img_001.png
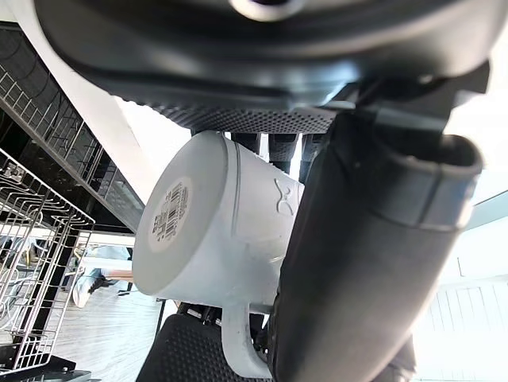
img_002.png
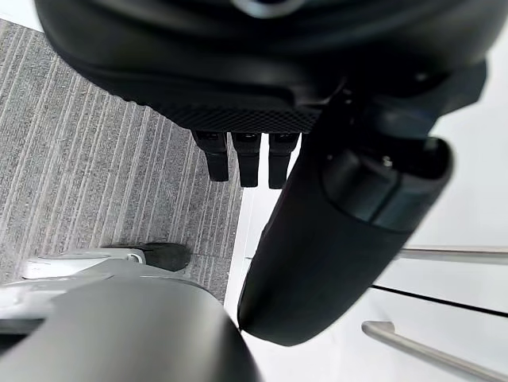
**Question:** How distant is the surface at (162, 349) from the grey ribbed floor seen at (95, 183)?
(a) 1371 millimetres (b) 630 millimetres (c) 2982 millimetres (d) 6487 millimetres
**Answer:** b

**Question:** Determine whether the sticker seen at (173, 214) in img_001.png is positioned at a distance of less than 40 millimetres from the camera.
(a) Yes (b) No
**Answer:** b

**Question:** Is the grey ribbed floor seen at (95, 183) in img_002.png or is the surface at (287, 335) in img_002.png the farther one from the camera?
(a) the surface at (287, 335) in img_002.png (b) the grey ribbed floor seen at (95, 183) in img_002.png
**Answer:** b

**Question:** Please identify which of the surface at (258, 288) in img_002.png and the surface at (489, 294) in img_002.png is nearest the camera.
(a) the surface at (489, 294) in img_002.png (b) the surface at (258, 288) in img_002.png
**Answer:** b

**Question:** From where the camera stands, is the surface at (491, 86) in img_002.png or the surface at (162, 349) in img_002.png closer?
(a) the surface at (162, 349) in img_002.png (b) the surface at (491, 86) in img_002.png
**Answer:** a

